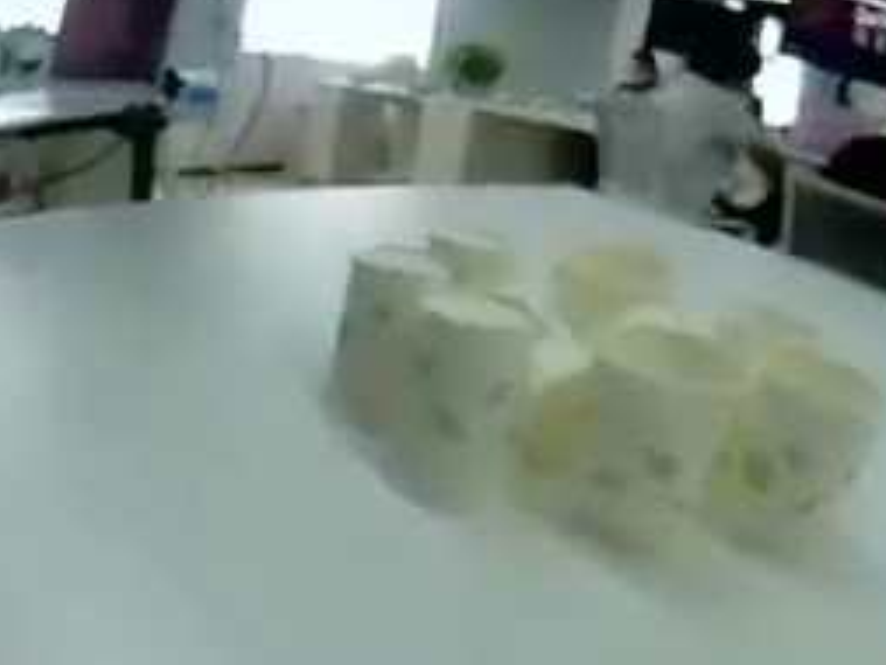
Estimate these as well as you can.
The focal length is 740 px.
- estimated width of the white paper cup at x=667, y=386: 58 millimetres
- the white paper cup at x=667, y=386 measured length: 98 millimetres
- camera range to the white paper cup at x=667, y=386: 281 millimetres
